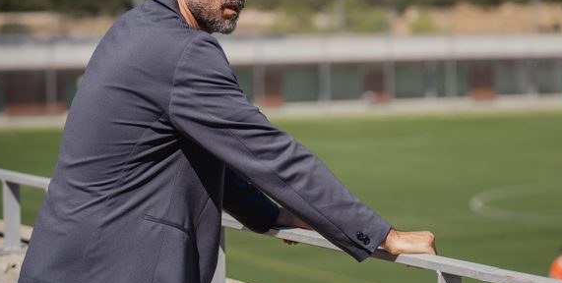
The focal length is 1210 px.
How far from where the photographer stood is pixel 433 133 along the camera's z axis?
62162mm

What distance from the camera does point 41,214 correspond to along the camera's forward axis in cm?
400

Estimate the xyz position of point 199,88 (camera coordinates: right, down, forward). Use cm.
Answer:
(-25, -16, 377)

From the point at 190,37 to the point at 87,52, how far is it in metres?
69.3

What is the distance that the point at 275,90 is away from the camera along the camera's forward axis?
3082 inches

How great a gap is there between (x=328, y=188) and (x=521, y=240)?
29.7m

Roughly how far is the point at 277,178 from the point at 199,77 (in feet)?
1.32

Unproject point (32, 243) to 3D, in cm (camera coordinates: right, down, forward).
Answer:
(-81, 33, 402)

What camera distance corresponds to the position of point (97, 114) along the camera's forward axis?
3873 mm

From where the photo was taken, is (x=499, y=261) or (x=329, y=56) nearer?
(x=499, y=261)

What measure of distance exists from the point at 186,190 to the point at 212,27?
562 millimetres

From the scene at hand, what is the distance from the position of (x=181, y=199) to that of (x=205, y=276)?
30 cm

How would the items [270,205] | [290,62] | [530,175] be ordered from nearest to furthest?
[270,205] < [530,175] < [290,62]

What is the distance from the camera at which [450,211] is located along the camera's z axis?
37.6m

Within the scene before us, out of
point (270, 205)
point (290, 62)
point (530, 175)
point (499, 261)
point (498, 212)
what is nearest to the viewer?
point (270, 205)

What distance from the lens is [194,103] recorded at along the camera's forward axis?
377 centimetres

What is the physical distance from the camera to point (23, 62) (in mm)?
70959

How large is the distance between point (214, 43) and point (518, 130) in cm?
6139

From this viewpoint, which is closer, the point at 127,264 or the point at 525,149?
the point at 127,264

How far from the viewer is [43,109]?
72.3m

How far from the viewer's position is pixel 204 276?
4.04 m

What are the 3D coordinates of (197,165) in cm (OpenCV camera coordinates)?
(-27, 8, 397)

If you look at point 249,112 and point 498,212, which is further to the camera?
point 498,212
